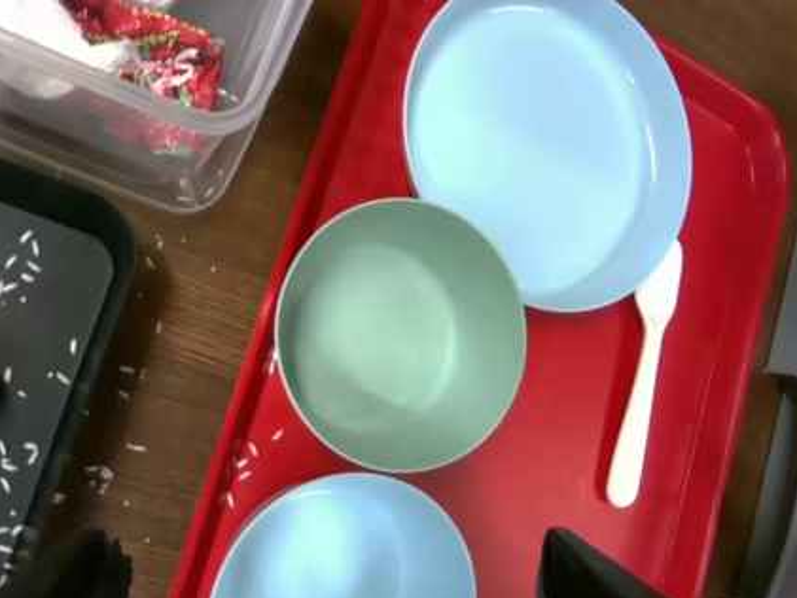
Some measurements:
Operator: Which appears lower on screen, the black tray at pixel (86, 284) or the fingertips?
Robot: In the photo, the fingertips appear lower than the black tray at pixel (86, 284).
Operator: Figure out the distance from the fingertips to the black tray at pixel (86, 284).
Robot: Around 21.4 centimeters, I'd say.
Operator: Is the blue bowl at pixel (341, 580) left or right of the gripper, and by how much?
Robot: It comes to 0.5 centimeters right.
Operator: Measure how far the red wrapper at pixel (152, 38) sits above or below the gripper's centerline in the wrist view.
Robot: Jog 7.4 centimeters up.
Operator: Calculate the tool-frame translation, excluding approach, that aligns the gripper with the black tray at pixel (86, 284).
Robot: The gripper should go 10.8 centimeters left and 2.4 centimeters down.
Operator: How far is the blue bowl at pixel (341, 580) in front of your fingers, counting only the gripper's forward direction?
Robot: The blue bowl at pixel (341, 580): 14.7 centimeters.
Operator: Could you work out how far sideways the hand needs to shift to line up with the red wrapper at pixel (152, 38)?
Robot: 7.6 centimeters left.
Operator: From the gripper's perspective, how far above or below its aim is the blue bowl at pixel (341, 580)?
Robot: 16.4 centimeters down.
